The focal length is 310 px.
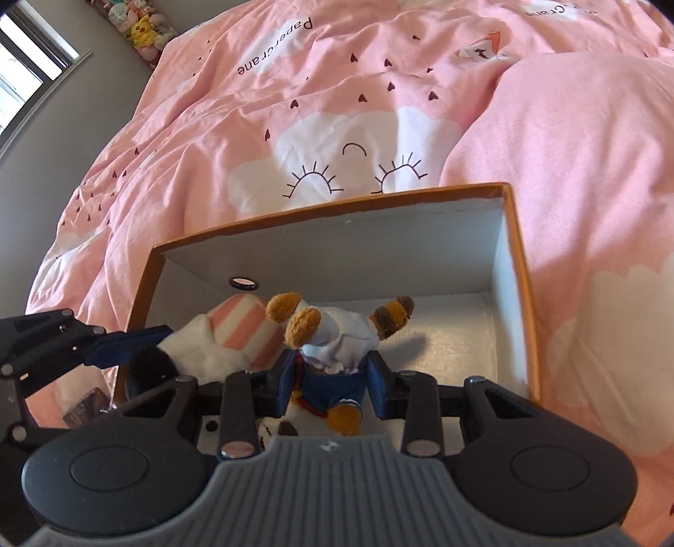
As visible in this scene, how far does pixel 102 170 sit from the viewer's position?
0.530 meters

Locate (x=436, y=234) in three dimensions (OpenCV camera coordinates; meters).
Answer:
(0.054, -0.025, 0.155)

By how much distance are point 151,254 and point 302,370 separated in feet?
0.433

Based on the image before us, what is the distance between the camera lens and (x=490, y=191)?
12.2 centimetres

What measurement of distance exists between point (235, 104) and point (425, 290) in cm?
41.0

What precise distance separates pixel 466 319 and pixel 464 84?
0.224m

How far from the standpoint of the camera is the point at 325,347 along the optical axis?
0.445 feet

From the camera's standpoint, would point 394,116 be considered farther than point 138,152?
No

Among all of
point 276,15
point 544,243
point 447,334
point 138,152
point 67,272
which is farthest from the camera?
point 138,152

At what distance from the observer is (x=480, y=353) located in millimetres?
193

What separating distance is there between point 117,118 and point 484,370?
1972mm

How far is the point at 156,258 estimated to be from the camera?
191mm

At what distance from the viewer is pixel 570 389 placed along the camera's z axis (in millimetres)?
139

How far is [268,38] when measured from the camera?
1.446 feet

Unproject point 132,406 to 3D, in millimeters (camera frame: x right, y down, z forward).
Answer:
(-53, 33, 68)

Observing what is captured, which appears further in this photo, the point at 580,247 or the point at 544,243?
the point at 544,243

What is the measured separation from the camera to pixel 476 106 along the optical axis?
239 millimetres

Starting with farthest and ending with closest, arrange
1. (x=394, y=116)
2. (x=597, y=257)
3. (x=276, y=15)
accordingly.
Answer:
(x=276, y=15), (x=394, y=116), (x=597, y=257)

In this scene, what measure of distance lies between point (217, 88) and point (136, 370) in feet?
1.845

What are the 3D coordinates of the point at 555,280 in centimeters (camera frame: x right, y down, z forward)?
(14.0, -0.2, 16.2)

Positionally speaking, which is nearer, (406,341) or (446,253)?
(446,253)

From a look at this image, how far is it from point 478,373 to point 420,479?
168 millimetres

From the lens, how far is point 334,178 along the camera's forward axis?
0.281 metres
